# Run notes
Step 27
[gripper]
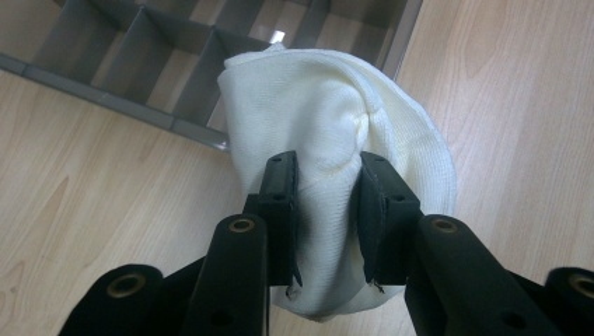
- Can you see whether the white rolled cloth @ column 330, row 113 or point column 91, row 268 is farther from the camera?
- Point column 91, row 268.
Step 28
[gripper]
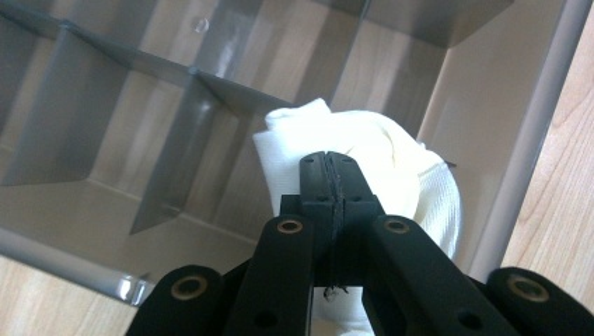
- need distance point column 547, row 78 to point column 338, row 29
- 11.1 centimetres.
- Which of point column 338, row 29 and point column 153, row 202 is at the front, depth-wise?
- Point column 153, row 202.
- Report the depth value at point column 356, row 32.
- 16.5 centimetres.
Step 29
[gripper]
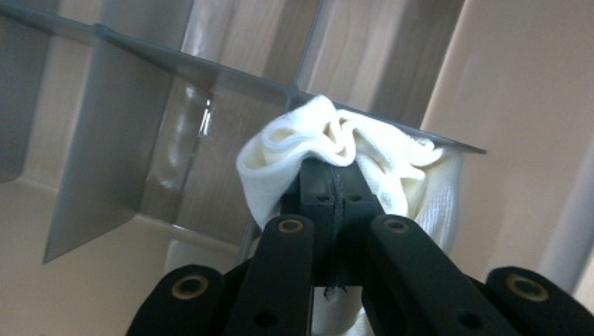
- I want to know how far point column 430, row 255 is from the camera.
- 6.1 centimetres.
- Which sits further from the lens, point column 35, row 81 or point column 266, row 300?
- Point column 35, row 81.
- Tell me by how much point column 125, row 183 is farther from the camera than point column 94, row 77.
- 3.7 centimetres.
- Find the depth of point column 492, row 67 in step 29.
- 10.1 centimetres.
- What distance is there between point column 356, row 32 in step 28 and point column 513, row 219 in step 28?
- 11.9 centimetres.
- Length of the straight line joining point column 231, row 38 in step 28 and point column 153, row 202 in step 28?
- 9.9 centimetres.
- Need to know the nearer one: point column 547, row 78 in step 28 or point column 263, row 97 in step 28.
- Point column 547, row 78 in step 28.
